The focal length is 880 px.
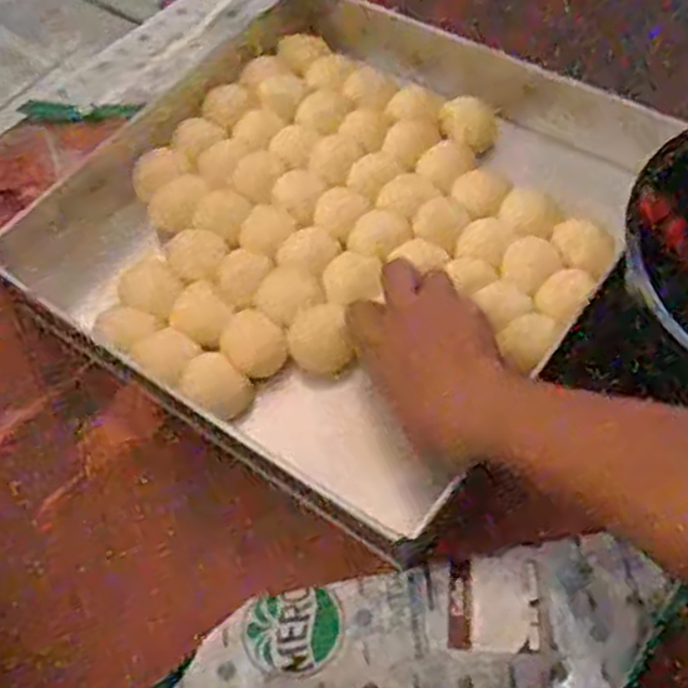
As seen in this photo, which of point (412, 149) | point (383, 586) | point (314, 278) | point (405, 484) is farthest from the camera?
point (412, 149)

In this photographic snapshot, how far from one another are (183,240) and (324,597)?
12.60 inches

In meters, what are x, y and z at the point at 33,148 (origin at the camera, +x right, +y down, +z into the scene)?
(-0.275, -0.173, 0.784)

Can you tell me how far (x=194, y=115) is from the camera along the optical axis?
0.782 meters

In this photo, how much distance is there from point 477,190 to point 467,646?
1.178 ft

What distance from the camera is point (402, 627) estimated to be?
20.89 inches

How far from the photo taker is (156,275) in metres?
0.695

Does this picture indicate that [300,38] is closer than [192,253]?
No

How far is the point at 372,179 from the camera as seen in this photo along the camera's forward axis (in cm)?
73.4

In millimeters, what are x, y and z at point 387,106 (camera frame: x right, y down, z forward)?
(38, -210, 774)

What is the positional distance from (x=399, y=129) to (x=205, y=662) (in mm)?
465

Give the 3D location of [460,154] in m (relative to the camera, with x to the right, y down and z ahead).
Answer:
(0.100, -0.163, 0.750)

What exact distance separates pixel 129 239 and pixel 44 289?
0.081 meters

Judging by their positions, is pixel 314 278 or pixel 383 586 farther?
pixel 314 278

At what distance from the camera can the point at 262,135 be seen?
773 millimetres

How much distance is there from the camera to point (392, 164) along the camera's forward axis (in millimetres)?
737

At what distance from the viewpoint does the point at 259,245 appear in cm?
71.1

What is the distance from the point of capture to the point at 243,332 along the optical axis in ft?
2.214

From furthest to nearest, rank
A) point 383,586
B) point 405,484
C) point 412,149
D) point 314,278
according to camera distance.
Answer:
point 412,149, point 314,278, point 405,484, point 383,586

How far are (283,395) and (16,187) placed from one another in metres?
0.300

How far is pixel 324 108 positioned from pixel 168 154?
0.477 feet

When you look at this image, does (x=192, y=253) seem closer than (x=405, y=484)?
No

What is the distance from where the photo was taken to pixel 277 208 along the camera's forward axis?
722mm
